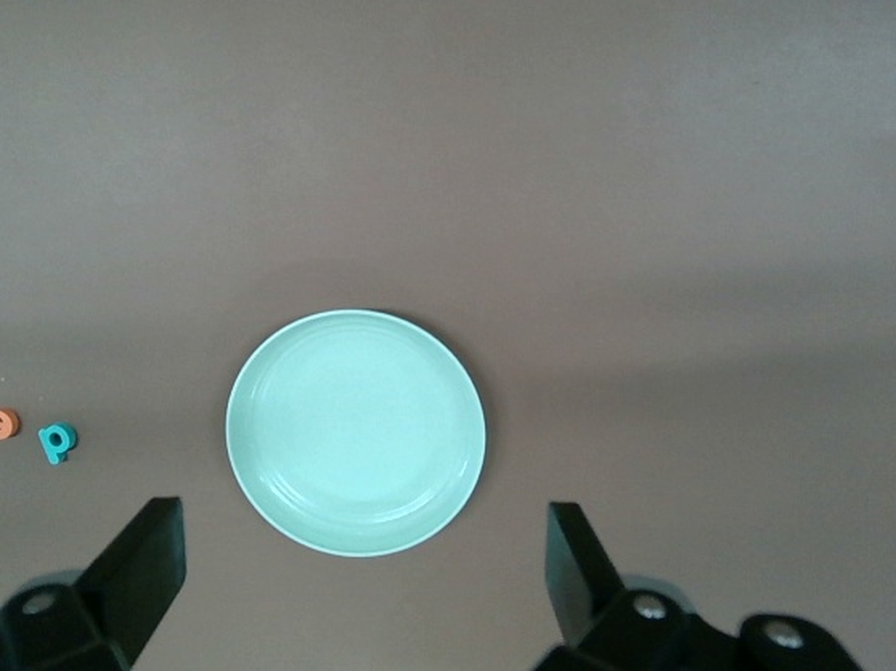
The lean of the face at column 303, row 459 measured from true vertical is 89°.
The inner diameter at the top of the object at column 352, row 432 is 7.4in.
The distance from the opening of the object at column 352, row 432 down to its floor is 0.7in.
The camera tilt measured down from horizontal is 77°.
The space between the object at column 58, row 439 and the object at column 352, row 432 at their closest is 5.3in.
